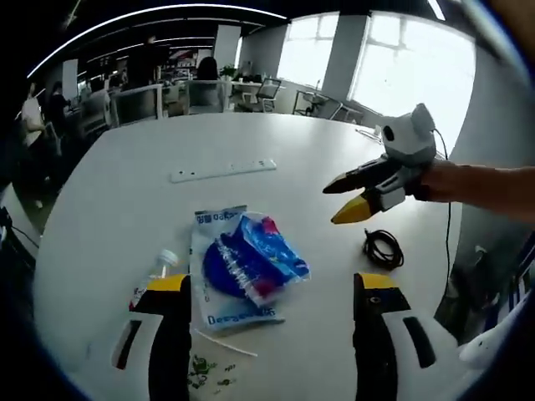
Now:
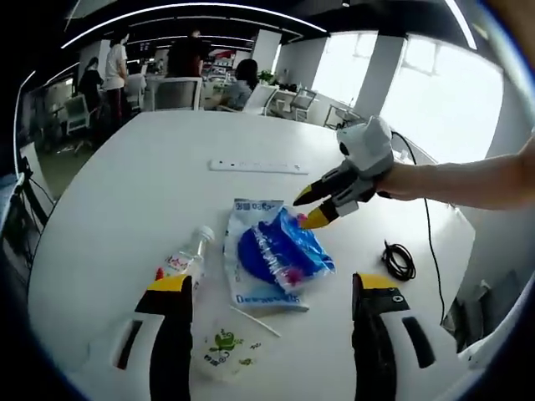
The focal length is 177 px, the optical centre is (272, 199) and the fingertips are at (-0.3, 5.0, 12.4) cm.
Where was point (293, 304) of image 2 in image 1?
[267, 318]
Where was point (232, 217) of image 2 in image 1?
[195, 232]
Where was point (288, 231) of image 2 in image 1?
[251, 240]
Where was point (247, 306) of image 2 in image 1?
[218, 326]
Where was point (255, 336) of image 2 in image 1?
[228, 358]
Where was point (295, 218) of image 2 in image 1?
[260, 223]
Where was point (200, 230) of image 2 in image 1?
[162, 255]
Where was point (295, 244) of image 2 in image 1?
[260, 253]
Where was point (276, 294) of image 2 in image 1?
[248, 309]
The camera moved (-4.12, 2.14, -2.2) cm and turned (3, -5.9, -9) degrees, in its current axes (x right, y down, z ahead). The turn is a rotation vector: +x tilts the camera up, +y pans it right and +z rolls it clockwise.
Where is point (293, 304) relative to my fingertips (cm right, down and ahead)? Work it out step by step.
Match in image 1: (267, 318)
Lens distortion: too large to triangulate
Depth by eye: about 20.7 cm
Right of the camera: about 2.9 cm
Down from the camera: about 14.2 cm
Offset = (right, down, depth) - fingertips = (2.9, 14.2, 20.7) - (-0.3, 5.0, 12.4) = (3.2, 9.2, 8.3) cm
Between the fingers? no
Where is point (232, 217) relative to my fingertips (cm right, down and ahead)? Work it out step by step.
Match in image 1: (195, 232)
Lens distortion: too large to triangulate
Depth by eye: about 31.2 cm
Right of the camera: about -7.2 cm
Down from the camera: about 3.3 cm
Offset = (right, down, depth) - fingertips = (-7.2, 3.3, 31.2) - (-0.3, 5.0, 12.4) = (-6.9, -1.7, 18.8) cm
Between the fingers? no
